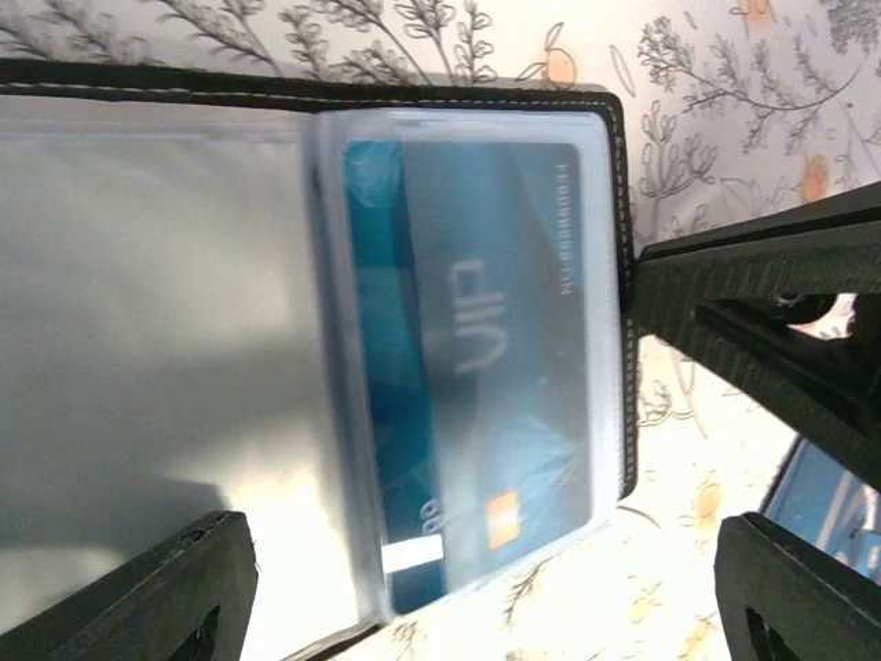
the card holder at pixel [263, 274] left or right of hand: left
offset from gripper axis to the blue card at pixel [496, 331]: right: 0.2 cm; up: 2.2 cm
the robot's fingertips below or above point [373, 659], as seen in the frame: above
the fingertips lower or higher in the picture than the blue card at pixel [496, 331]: lower
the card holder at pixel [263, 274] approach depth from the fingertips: 2.2 cm
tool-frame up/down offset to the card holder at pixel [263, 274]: up: 3.8 cm
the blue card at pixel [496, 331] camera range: 11.7 cm
